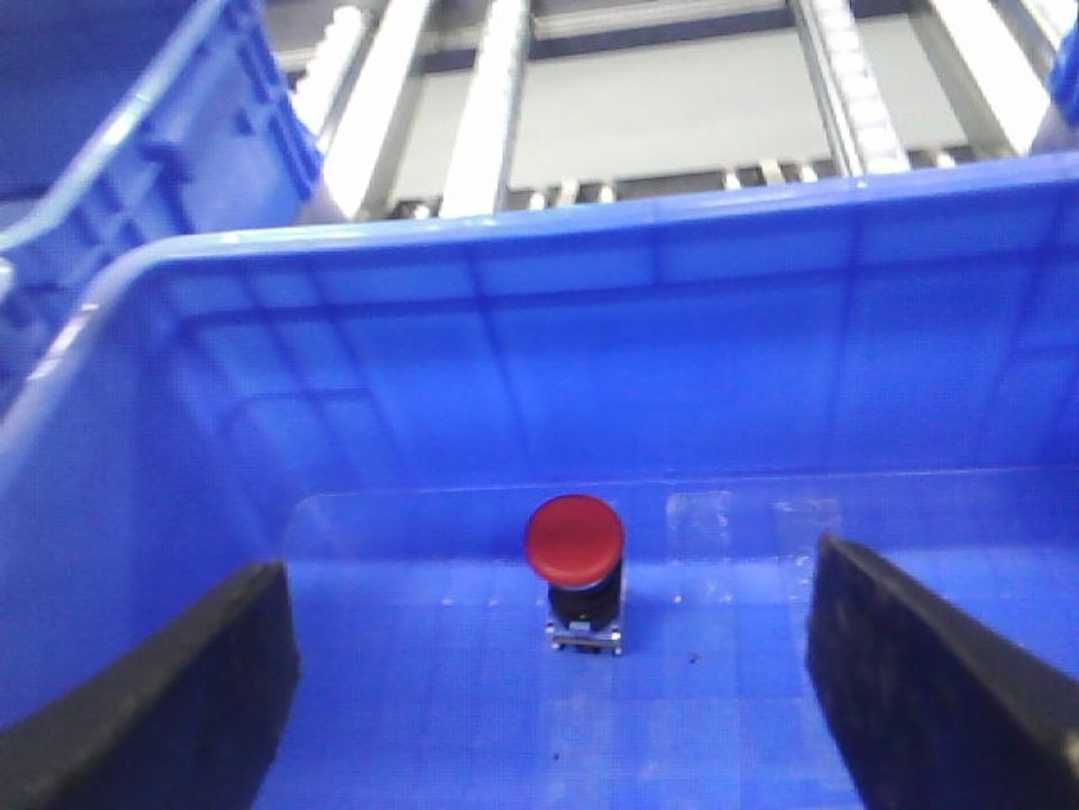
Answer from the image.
(1) If I poke the smooth-walled blue plastic crate @ 766,370 on its left side, will it slide toward the centre of the photo?
a: no
b: yes
Solution: a
(2) Tapping the smooth-walled blue plastic crate @ 766,370 on its right edge sends it which way, toward the centre or away from the centre of the image?
a: toward the centre
b: away from the centre
Solution: a
